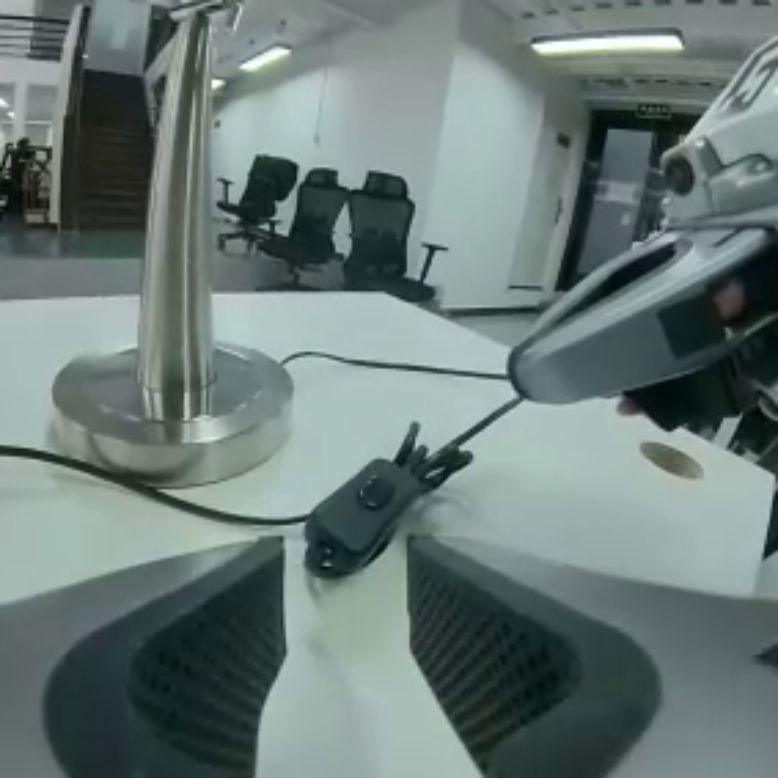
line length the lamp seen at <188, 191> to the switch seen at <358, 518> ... 18 centimeters
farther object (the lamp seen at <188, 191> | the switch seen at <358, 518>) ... The lamp
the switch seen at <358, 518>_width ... 3 centimeters
